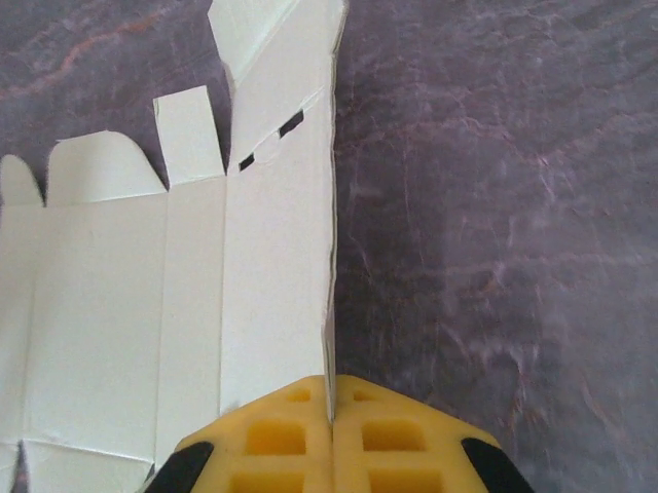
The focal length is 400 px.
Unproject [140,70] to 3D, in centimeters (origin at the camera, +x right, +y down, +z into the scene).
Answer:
(-11.6, -10.4, 24.0)

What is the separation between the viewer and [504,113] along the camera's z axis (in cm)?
16.2

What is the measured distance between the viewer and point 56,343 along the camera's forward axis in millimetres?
233

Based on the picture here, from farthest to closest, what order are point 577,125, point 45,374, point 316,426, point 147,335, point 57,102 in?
point 57,102, point 45,374, point 147,335, point 577,125, point 316,426

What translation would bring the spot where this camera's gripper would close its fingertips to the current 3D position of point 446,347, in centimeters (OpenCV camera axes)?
(4.4, 0.6, 6.4)

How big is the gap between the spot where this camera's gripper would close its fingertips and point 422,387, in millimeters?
77

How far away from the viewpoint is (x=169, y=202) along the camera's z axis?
0.21 metres

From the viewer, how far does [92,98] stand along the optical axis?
0.25 metres

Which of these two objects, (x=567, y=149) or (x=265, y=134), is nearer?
(x=567, y=149)

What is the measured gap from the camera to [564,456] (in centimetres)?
13.9

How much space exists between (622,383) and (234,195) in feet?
0.57

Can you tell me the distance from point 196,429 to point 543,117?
0.20m

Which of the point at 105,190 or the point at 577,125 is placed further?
the point at 105,190

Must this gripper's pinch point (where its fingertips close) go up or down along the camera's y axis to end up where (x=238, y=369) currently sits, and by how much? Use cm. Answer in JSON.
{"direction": "down", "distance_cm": 2.1}

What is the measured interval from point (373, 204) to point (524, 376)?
0.09m

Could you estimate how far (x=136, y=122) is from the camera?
23.5 centimetres

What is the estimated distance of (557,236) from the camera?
149 mm

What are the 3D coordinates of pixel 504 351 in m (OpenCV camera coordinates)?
(0.064, 0.041, 0.150)

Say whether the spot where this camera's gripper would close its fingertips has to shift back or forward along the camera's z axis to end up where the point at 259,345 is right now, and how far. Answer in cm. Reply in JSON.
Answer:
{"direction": "forward", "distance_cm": 7.4}

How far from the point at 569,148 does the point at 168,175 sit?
7.60 inches

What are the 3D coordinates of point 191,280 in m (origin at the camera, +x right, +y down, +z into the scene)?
(-0.071, 0.019, 0.203)

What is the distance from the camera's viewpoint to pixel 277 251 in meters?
0.16

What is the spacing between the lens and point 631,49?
0.15 metres

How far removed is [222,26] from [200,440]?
0.20m

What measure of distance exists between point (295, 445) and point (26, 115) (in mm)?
313

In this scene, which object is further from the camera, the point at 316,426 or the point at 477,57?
the point at 477,57

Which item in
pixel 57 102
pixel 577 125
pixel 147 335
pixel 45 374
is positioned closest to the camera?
pixel 577 125
